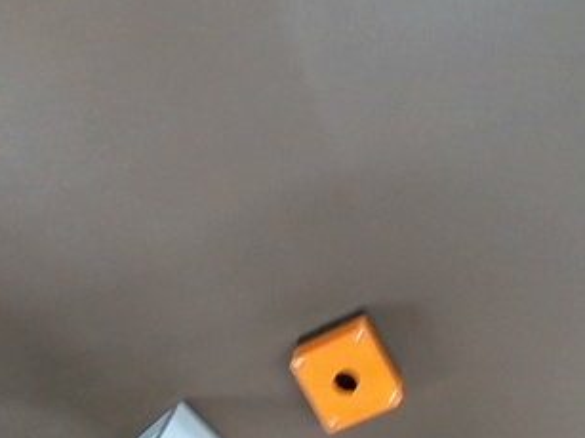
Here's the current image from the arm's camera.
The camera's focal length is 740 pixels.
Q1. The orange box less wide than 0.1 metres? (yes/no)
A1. Yes.

